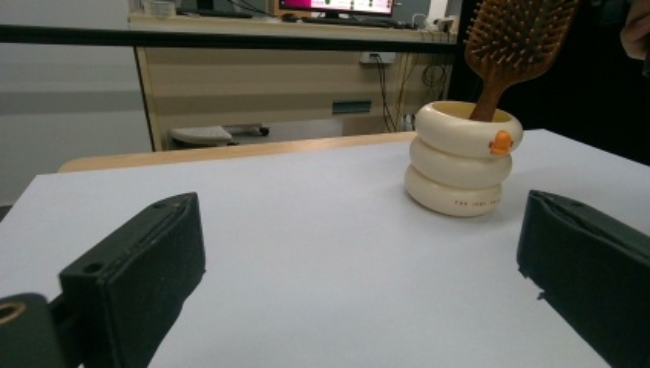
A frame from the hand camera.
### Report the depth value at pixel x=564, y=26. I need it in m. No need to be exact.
I'd estimate 0.29 m.

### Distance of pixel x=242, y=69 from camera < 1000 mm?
No

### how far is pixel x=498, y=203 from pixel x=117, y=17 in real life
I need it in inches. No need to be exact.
I get 50 in.

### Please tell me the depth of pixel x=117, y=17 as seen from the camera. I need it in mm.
That's 1091 mm.

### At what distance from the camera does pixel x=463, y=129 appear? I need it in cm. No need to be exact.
Looks like 30 cm.

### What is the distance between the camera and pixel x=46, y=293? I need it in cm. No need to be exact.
Estimated at 22 cm.

